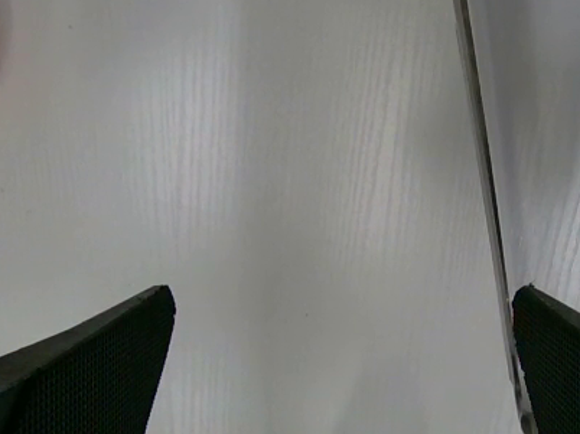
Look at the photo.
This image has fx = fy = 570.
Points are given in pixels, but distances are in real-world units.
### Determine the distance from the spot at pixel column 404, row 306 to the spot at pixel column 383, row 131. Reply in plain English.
The distance separating the spot at pixel column 404, row 306 and the spot at pixel column 383, row 131 is roughly 8.6 cm.

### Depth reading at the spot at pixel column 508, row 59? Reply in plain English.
In this image, the depth of the spot at pixel column 508, row 59 is roughly 22.1 cm.

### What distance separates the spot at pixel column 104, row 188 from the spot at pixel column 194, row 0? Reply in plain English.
Taking depth into account, the spot at pixel column 104, row 188 and the spot at pixel column 194, row 0 are 11.6 cm apart.

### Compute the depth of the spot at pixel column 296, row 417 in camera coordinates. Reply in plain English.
The depth at the spot at pixel column 296, row 417 is 32.1 cm.

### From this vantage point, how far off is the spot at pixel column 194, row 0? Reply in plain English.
In camera coordinates, the spot at pixel column 194, row 0 has a depth of 26.8 cm.

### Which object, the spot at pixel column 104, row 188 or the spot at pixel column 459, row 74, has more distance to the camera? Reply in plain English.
Between the spot at pixel column 459, row 74 and the spot at pixel column 104, row 188, the one that lies farther from the camera is the spot at pixel column 104, row 188.

